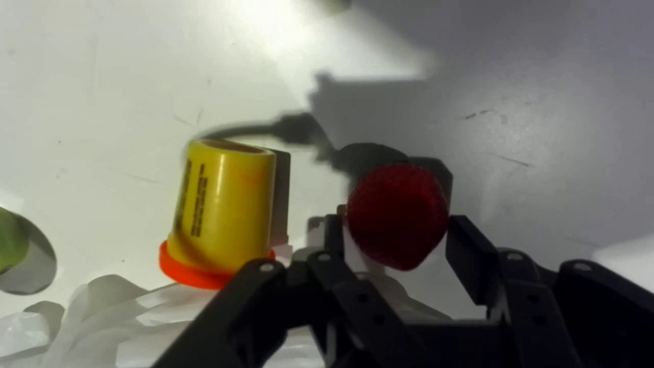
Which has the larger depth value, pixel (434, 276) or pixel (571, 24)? Pixel (434, 276).
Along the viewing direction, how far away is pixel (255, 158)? 15.4 cm.
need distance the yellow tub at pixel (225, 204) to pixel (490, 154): 12.5 cm.
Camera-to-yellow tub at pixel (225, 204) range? 15.1 cm.
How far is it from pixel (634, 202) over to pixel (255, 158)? 18.4 cm.
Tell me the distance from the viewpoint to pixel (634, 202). 18.5 cm.
